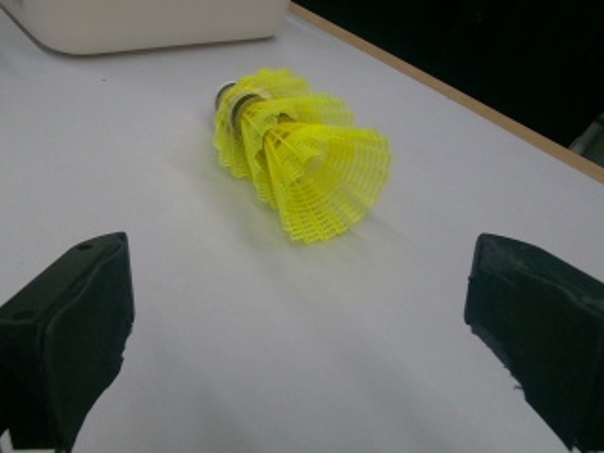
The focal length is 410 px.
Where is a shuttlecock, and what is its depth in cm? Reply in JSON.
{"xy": [289, 144], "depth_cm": 20.0}
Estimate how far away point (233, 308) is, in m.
0.17
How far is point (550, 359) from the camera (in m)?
0.07
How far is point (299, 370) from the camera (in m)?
0.16
